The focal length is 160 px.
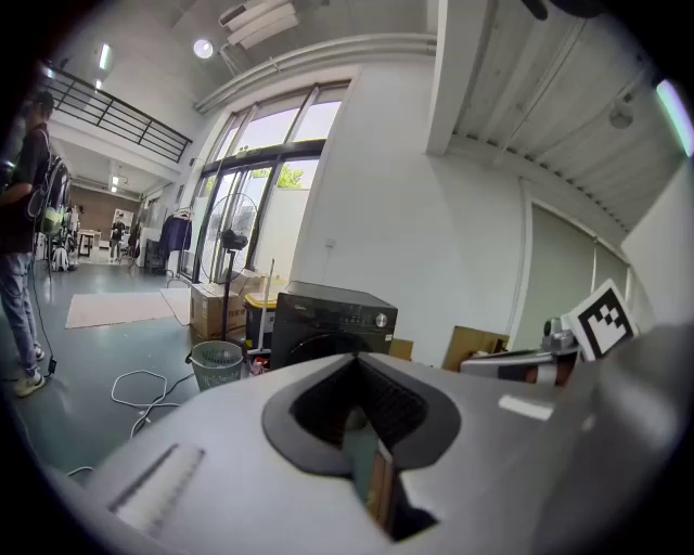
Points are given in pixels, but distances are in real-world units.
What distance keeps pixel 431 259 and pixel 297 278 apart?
130.4 cm

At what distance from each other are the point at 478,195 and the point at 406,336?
1.559 metres

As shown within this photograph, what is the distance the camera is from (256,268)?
215.9 centimetres

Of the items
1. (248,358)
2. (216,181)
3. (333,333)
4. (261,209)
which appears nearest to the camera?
(333,333)

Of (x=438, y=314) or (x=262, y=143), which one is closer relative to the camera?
(x=438, y=314)

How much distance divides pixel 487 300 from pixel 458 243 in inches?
24.03

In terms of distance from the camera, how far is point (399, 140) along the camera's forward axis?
1.441 m

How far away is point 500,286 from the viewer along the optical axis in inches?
47.87

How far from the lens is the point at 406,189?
1.429 metres

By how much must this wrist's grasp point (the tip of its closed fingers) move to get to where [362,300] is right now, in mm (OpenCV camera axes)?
(65, 78, 741)

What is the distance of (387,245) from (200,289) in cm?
192.0

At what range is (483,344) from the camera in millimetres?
1212

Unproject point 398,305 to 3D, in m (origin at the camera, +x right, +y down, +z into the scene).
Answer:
(0.450, 0.265, 1.431)

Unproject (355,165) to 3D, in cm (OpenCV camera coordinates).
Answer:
(6.7, -117.9, 154.2)

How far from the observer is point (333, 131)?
1590 millimetres

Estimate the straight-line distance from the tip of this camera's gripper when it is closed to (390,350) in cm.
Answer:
147.7

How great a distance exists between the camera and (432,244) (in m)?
1.376

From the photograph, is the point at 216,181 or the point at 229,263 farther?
the point at 216,181

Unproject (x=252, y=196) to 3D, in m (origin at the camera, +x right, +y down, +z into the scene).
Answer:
(-1.546, -1.270, 2.241)

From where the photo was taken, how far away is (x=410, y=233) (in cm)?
141.8

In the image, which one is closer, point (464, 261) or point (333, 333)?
point (333, 333)

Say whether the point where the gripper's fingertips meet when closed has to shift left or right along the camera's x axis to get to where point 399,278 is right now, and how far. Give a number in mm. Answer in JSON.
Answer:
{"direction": "right", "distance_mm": 449}

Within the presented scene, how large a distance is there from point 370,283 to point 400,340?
0.598 meters

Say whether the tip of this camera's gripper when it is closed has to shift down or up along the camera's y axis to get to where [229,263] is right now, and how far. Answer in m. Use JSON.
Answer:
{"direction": "up", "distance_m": 0.156}

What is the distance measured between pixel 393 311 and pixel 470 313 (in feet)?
3.396

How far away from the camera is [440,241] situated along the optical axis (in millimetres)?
1360

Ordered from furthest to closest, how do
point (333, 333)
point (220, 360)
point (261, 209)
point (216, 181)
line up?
1. point (216, 181)
2. point (261, 209)
3. point (220, 360)
4. point (333, 333)
